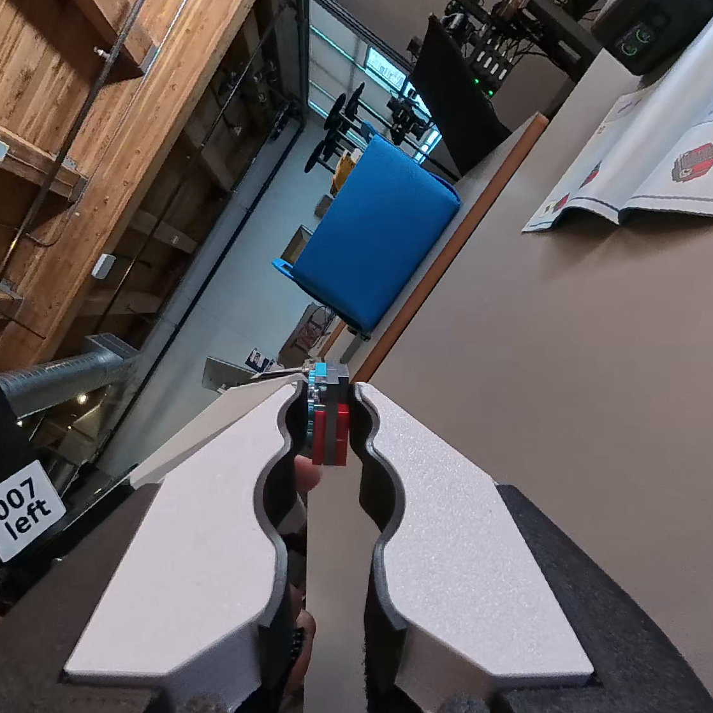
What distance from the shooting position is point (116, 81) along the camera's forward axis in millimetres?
4635

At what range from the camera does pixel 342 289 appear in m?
1.350

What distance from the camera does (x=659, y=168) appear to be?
0.296 metres

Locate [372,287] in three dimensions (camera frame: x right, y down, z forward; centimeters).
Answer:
(3.4, -15.6, 135.4)

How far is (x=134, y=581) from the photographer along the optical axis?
69 mm

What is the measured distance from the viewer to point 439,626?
0.066 m

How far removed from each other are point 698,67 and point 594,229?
94 millimetres

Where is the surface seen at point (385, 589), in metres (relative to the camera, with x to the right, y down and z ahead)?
(0.004, 0.035, 0.071)

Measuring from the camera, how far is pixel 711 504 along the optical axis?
0.477ft

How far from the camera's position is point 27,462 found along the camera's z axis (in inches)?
8.92

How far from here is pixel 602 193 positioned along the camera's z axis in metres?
0.335

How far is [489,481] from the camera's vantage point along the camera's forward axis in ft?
0.315

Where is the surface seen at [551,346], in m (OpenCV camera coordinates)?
(0.109, -0.001, 0.299)

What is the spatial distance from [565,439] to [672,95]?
0.767 ft
